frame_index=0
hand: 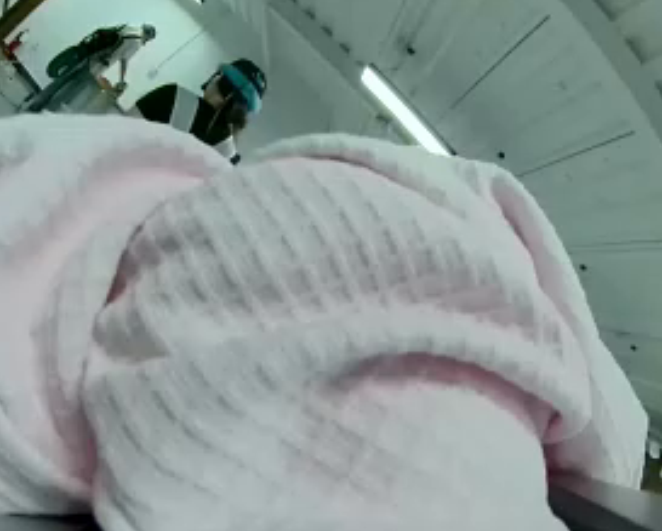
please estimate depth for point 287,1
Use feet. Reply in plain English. Roughly 9ft from the viewpoint.
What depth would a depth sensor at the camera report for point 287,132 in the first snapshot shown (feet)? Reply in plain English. Approximately 13ft.
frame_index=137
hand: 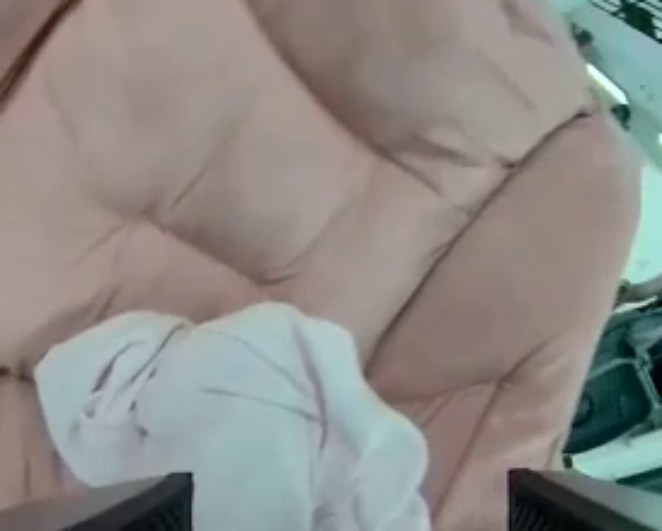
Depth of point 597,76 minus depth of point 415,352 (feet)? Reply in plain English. Point 597,76 sits 13ft further back.
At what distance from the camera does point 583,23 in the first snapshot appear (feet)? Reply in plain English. Estimated at 4ft.
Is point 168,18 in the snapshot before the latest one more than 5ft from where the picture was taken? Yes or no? yes
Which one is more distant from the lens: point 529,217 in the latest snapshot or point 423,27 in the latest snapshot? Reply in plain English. Point 529,217 in the latest snapshot is further away.
